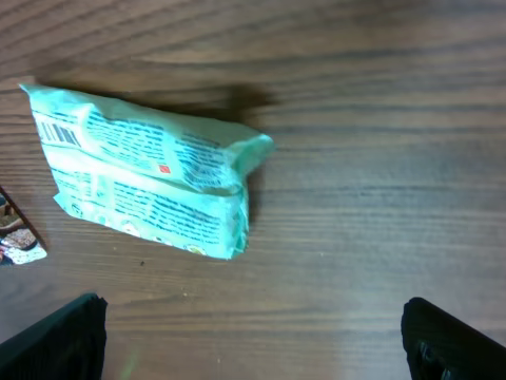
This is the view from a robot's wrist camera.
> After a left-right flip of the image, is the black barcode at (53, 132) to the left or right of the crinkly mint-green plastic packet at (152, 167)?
right
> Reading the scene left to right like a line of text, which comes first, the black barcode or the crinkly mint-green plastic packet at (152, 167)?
the black barcode
